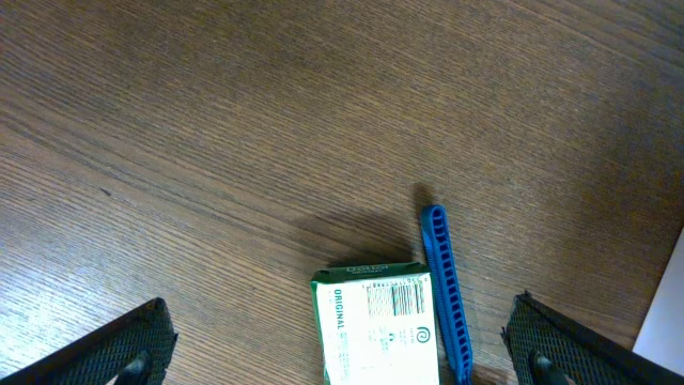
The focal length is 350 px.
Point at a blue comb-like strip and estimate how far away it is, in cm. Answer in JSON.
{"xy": [433, 215], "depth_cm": 17.5}
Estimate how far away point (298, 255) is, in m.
0.182
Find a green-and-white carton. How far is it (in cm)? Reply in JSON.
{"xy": [374, 310], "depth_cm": 15.4}
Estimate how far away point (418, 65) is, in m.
0.180
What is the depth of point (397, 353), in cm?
15.4
